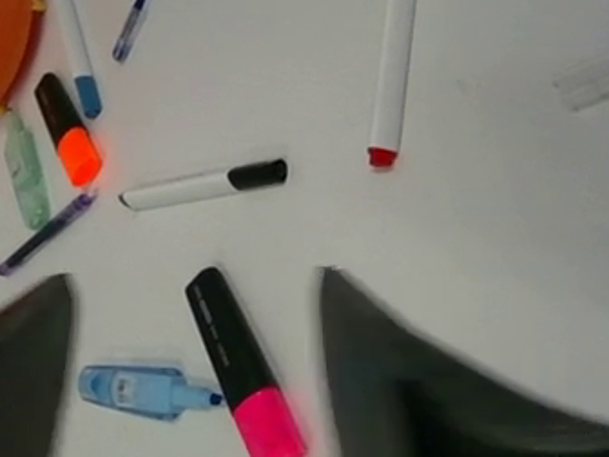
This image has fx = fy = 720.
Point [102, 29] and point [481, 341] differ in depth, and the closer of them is point [481, 341].
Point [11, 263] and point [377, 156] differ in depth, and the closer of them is point [377, 156].
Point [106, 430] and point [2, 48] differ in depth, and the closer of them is point [106, 430].
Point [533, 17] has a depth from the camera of 11.2 inches.
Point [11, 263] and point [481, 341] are 13.8 inches apart.
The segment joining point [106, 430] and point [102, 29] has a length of 10.4 inches.
